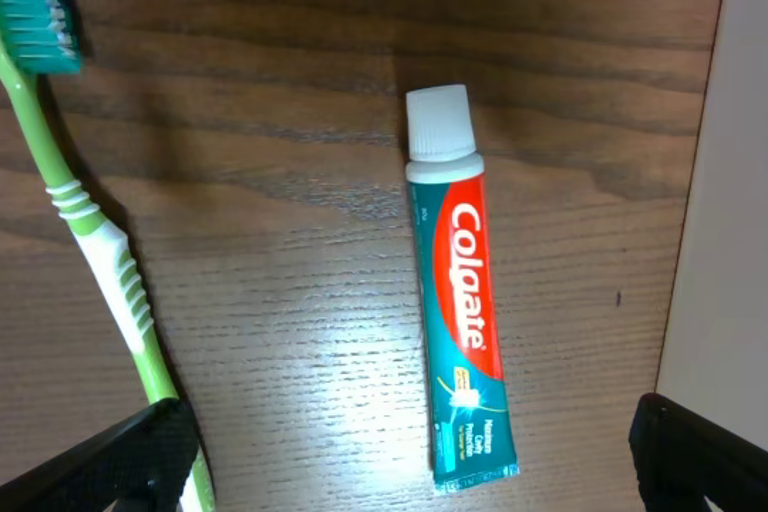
Q1. Tell me which way, left or right, the TCP should go for the green toothpaste tube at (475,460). Reply in plain English.
A1. Should be right.

Q2. Is the toothbrush right of the gripper or left of it? Reply in plain English.
A2. Left, I think.

Q3. Please estimate how far the green toothpaste tube lies ahead of the gripper tips along its pointing axis. Round it. Reply in plain English.
A3. The green toothpaste tube is 0.05 m ahead.

Q4. remaining TCP advance to the toothbrush? Round it. Reply in plain English.
A4. 0.05 m or so.

